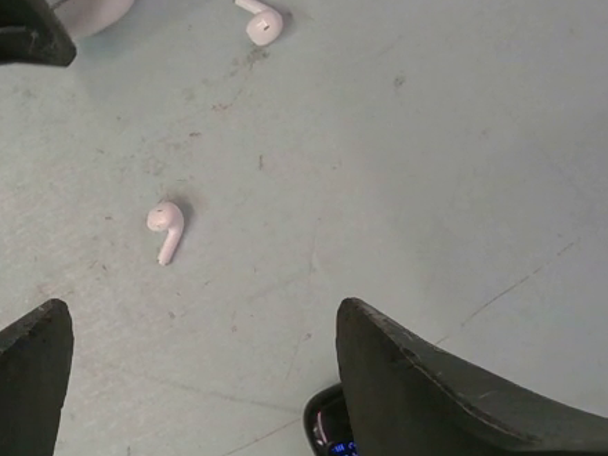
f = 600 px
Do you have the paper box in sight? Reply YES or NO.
NO
